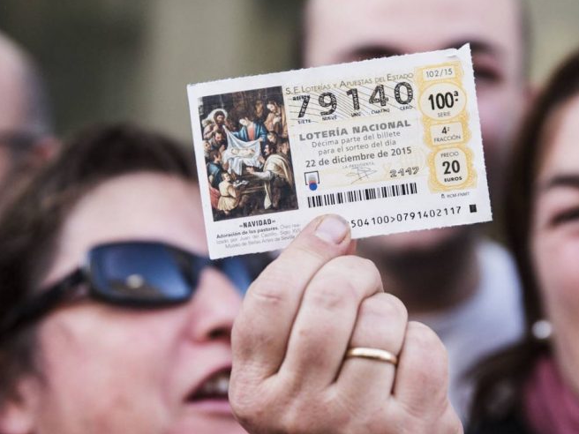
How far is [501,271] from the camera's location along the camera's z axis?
3829 millimetres

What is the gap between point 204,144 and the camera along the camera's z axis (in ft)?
5.35

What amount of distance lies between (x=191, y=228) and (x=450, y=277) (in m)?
1.28

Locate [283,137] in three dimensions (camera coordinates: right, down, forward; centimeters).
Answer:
(-1, -15, 162)

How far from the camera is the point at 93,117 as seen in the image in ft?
22.3

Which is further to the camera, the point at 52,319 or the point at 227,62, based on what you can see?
the point at 227,62

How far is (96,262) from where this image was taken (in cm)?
253

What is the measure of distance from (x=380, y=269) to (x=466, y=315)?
41cm

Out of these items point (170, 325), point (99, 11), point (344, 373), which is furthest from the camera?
point (99, 11)

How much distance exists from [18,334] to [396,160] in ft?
5.10

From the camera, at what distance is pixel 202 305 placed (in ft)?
8.28

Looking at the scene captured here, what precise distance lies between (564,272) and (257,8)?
4.58 meters

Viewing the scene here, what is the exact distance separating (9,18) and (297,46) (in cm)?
346

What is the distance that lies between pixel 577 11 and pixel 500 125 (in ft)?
11.5

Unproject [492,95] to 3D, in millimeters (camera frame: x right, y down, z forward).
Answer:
(781, -469, 3270)

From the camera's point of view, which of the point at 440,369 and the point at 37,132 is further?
the point at 37,132

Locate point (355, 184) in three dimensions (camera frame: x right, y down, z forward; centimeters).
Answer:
(12, -6, 161)

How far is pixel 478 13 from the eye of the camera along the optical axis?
3283 millimetres

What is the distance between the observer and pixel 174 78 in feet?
22.1

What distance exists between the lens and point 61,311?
2.59m

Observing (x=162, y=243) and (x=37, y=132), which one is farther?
(x=37, y=132)

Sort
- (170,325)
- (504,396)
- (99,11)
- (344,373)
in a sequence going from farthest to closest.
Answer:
(99,11)
(504,396)
(170,325)
(344,373)

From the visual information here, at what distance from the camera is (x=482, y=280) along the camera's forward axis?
3.68 meters
